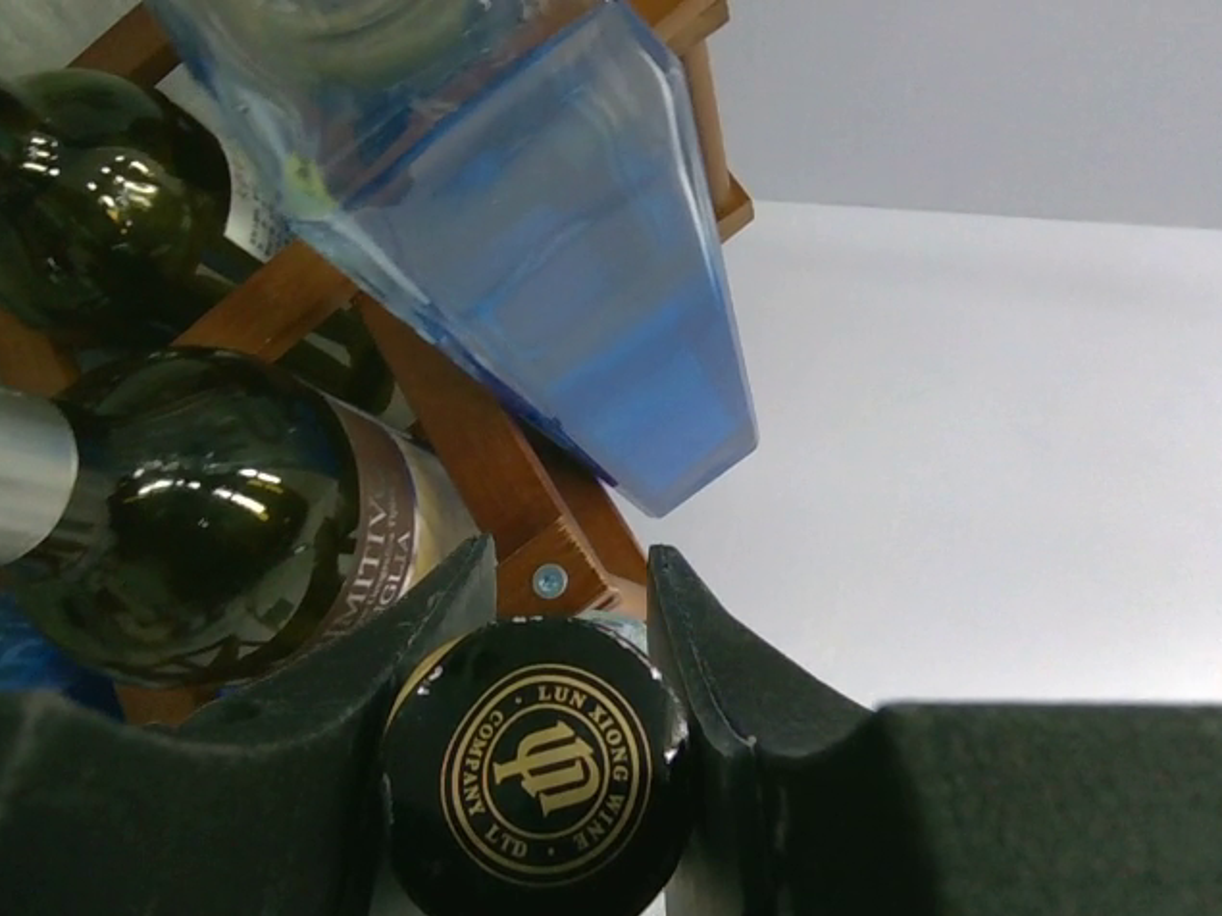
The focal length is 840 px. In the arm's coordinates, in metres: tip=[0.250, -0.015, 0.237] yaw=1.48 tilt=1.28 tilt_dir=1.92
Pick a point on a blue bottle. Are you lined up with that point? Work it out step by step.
Blue bottle: pixel (468, 133)
Where the gripper would land if lowered straight down: (272, 508)
Gap right in the image ≈ -0.011 m (as if seen from straight overhead; perspective puts the point's pixel right of the landing spot)
Gap up in the image ≈ 0.072 m
Image right, in the arm's axes = (cos(yaw), sin(yaw)) = (cos(1.48), sin(1.48)) = (0.091, 0.996)
Image up, in the arm's axes = (-sin(yaw), cos(yaw)) = (-0.996, 0.091)
Move = gap right * image right + gap up * image up = -0.011 * (0.091, 0.996) + 0.072 * (-0.996, 0.091) = (-0.073, -0.004) m
Goal = tip + move = (0.250, -0.015) + (-0.073, -0.004) = (0.177, -0.019) m
Length of the move = sqrt((-0.073)^2 + (-0.004)^2) = 0.073 m
Lined up (within 0.02 m)? 0.073 >= 0.02, so no
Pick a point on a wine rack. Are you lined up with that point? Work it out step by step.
Wine rack: pixel (570, 553)
Where the gripper would land if lowered straight down: (272, 508)
Gap right in the image ≈ 0.027 m
Gap up in the image ≈ -0.016 m
Image right, in the arm's axes = (cos(yaw), sin(yaw)) = (cos(1.48), sin(1.48)) = (0.091, 0.996)
Image up, in the arm's axes = (-sin(yaw), cos(yaw)) = (-0.996, 0.091)
Move = gap right * image right + gap up * image up = 0.027 * (0.091, 0.996) + (-0.016) * (-0.996, 0.091) = (0.018, 0.025) m
Goal = tip + move = (0.250, -0.015) + (0.018, 0.025) = (0.268, 0.010) m
Length of the move = sqrt(0.018^2 + 0.025^2) = 0.031 m
Lined up (within 0.02 m)? 0.031 >= 0.02, so no
